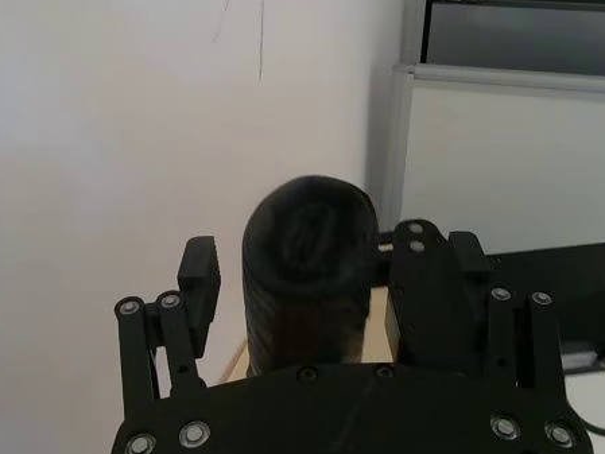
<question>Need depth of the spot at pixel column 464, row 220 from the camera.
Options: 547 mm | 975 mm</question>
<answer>975 mm</answer>
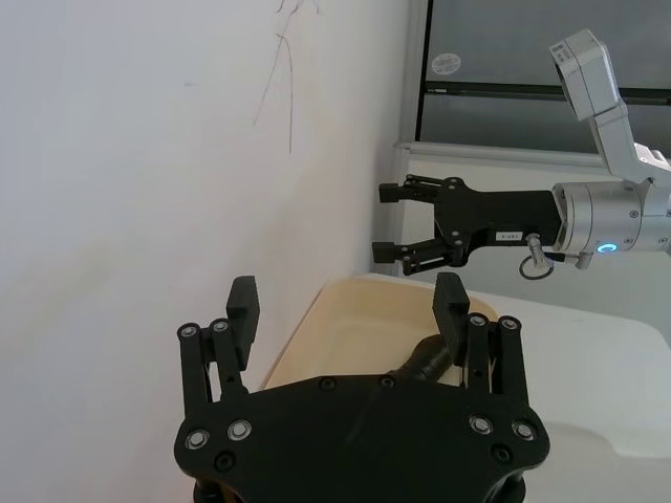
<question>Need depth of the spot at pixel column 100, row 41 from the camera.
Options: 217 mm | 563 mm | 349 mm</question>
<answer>217 mm</answer>
